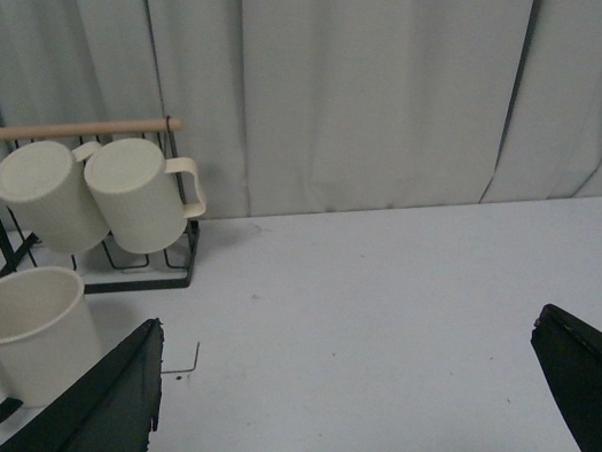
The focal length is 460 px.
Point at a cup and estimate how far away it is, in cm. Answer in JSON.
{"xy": [25, 348], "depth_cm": 33.7}
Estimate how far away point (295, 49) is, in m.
0.502
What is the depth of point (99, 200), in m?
0.424
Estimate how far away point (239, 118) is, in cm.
55.1
